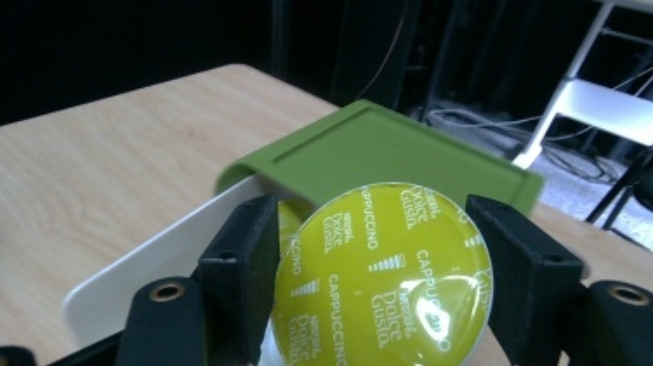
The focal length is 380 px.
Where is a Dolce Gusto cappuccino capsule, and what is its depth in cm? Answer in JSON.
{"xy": [382, 290], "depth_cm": 7.6}
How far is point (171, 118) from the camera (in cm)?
47.1
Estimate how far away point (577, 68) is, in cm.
147.0
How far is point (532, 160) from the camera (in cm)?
171.5
